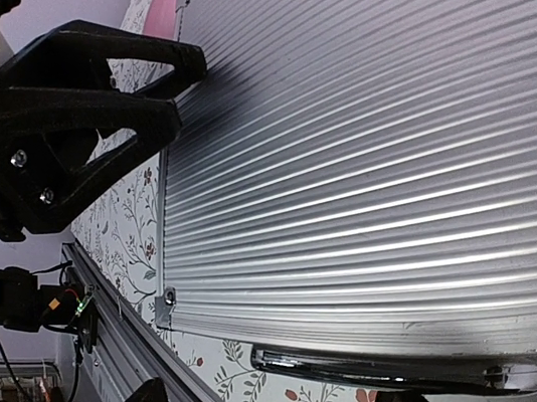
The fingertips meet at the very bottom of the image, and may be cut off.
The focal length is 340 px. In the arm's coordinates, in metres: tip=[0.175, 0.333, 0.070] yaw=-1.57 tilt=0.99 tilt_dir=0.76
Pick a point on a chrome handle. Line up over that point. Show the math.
Chrome handle: at (522, 374)
Going straight down, the gripper lands at: (276, 395)
Error right in the picture ≈ 0.067 m
Error up in the picture ≈ 0.010 m
Picture right, in the arm's axes = (cos(yaw), sin(yaw)) = (cos(-1.57), sin(-1.57)) = (0.001, -1.000)
Picture up, in the arm's axes = (-sin(yaw), cos(yaw)) = (1.000, 0.001)
Move = error right · picture right + error up · picture up = 0.067 · (0.001, -1.000) + 0.010 · (1.000, 0.001) = (0.010, -0.067) m
Target = tip + move = (0.175, 0.333) + (0.010, -0.067) = (0.185, 0.266) m
Distance to move = √(0.010² + (-0.067)²) = 0.068 m
Already lined up (within 0.02 m)? 0.068 ≥ 0.02, so no
